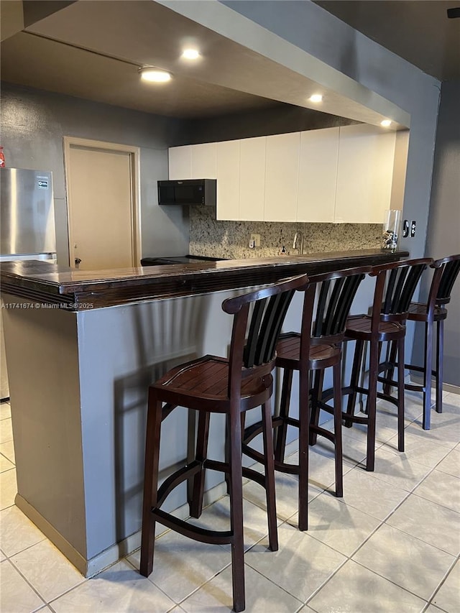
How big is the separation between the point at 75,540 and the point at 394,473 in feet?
5.62

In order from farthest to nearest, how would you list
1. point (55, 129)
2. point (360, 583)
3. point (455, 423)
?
point (55, 129)
point (455, 423)
point (360, 583)

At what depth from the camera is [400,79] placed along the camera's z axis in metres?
3.00

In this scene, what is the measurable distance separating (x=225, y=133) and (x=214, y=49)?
2.99 m

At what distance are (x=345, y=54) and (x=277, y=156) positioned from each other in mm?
1465

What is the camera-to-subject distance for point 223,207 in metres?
4.38

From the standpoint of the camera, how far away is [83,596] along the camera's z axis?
1.62 metres

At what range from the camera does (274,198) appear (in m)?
3.92

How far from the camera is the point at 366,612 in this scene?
5.18 feet

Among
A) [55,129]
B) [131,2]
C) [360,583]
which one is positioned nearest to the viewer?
[131,2]

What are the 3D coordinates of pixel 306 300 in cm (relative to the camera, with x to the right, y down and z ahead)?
(31, -3, 178)

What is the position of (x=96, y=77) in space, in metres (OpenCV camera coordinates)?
(-1.01, -1.73, 3.30)

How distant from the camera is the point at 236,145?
4164 mm

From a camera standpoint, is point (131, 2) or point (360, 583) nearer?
point (131, 2)

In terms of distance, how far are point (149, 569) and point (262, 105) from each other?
12.3 feet

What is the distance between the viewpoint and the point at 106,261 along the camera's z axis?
4.52 metres

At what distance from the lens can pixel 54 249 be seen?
350 centimetres

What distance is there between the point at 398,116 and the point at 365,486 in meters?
2.35

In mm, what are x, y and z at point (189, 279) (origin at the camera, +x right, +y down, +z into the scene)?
(-170, -114, 1829)

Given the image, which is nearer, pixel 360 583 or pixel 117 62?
pixel 360 583

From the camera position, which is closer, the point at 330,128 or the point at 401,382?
the point at 401,382

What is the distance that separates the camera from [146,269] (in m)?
1.89

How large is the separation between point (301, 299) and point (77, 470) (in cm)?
150
